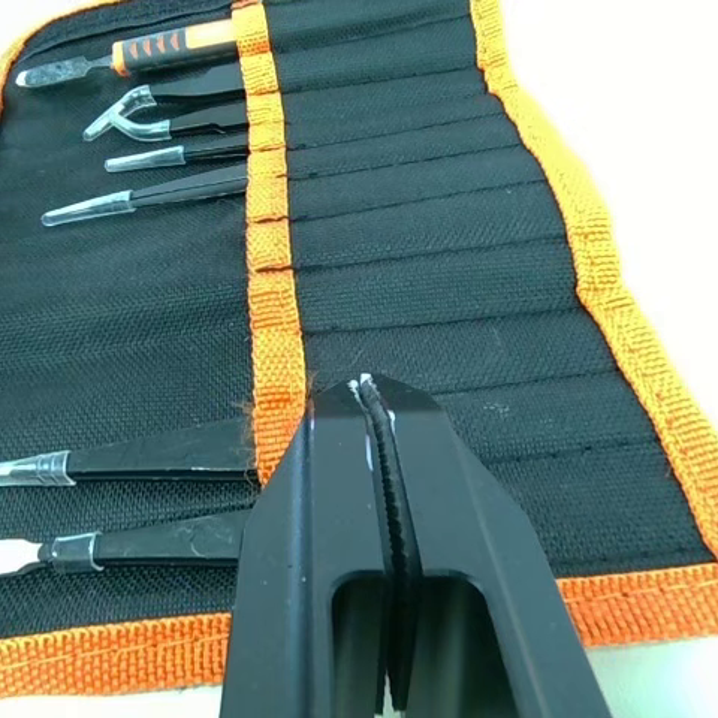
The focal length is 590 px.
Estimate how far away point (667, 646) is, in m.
0.083
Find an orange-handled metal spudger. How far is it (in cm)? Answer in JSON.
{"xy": [210, 41], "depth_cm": 18.4}
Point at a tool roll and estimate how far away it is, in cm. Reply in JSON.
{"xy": [416, 235], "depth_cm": 13.0}
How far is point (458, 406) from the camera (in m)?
0.107
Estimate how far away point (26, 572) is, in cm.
10.5
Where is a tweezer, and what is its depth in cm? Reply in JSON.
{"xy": [220, 183], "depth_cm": 15.4}
